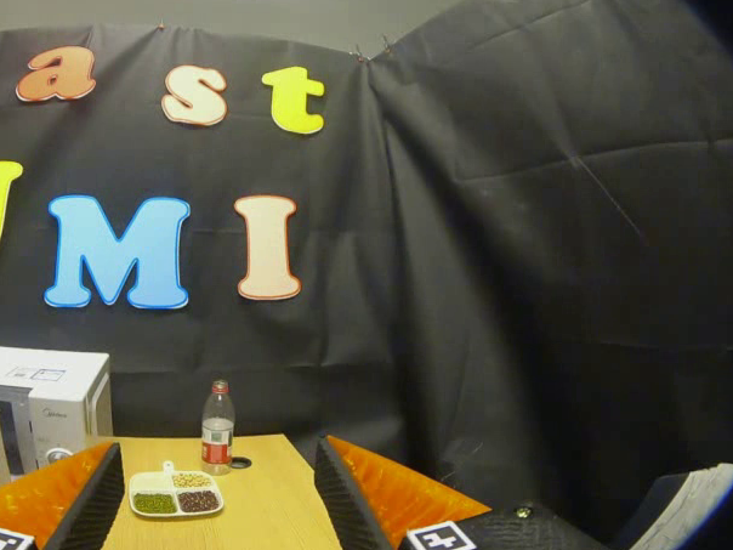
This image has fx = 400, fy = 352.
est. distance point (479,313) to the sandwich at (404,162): Not found
direct distance point (458,327)–point (354,20): 152.9cm
the microwave z distance from camera: 37.8cm
